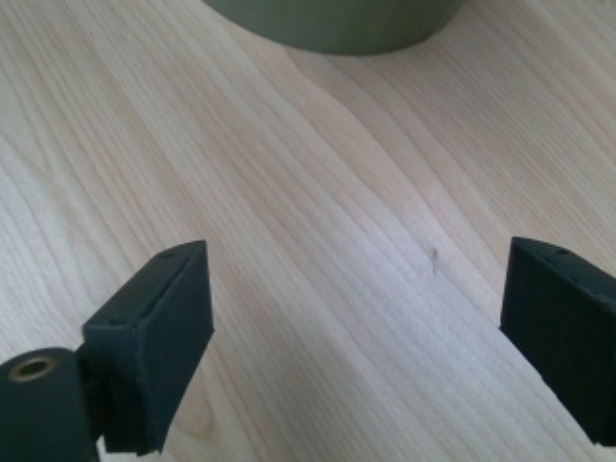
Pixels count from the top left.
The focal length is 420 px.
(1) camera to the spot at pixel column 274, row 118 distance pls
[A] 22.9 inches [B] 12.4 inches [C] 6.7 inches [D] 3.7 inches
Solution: [C] 6.7 inches
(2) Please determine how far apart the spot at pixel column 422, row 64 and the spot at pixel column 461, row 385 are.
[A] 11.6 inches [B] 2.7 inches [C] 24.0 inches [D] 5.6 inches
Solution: [D] 5.6 inches
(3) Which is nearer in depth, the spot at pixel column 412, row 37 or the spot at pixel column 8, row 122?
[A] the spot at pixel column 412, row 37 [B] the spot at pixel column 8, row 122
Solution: [B] the spot at pixel column 8, row 122
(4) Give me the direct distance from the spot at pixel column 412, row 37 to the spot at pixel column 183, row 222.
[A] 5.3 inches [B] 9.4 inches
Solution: [A] 5.3 inches
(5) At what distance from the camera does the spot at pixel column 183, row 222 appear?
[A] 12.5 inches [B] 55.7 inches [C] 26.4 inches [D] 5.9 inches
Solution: [D] 5.9 inches
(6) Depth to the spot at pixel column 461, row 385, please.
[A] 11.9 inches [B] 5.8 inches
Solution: [B] 5.8 inches
